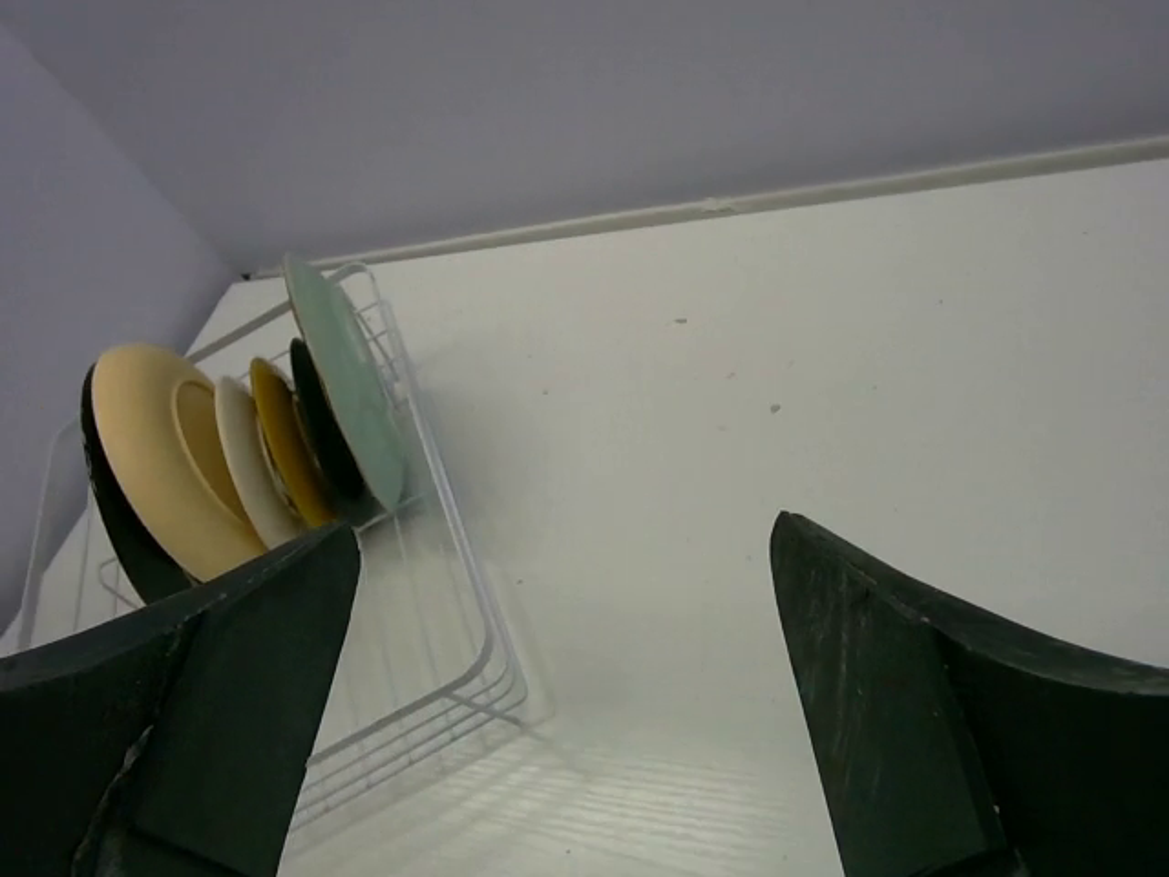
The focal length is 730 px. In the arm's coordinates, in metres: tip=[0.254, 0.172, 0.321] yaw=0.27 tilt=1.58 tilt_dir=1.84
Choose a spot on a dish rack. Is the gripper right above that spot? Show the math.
Dish rack: at (428, 667)
Going straight down, the gripper lands at: (778, 841)
Offset right in the picture ≈ -0.213 m
Offset up in the picture ≈ 0.121 m
Picture right, in the arm's axes = (cos(yaw), sin(yaw)) = (cos(0.27), sin(0.27)) = (0.964, 0.267)
Picture up, in the arm's axes = (-sin(yaw), cos(yaw)) = (-0.267, 0.964)
Move = offset right · picture right + offset up · picture up = -0.213 · (0.964, 0.267) + 0.121 · (-0.267, 0.964) = (-0.238, 0.060) m
New position = tip + move = (0.254, 0.172) + (-0.238, 0.060) = (0.016, 0.232) m
Length of the move = √((-0.238)² + 0.060²) = 0.245 m
Lined up (within 0.02 m)? 0.245 ≥ 0.02, so no
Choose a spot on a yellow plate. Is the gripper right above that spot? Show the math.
Yellow plate: at (294, 461)
Going straight down, the gripper lands at: (778, 841)
Offset right in the picture ≈ -0.268 m
Offset up in the picture ≈ 0.229 m
Picture right, in the arm's axes = (cos(yaw), sin(yaw)) = (cos(0.27), sin(0.27)) = (0.964, 0.267)
Picture up, in the arm's axes = (-sin(yaw), cos(yaw)) = (-0.267, 0.964)
Move = offset right · picture right + offset up · picture up = -0.268 · (0.964, 0.267) + 0.229 · (-0.267, 0.964) = (-0.319, 0.149) m
New position = tip + move = (0.254, 0.172) + (-0.319, 0.149) = (-0.065, 0.321) m
Length of the move = √((-0.319)² + 0.149²) = 0.352 m
Lined up (within 0.02 m)? 0.352 ≥ 0.02, so no
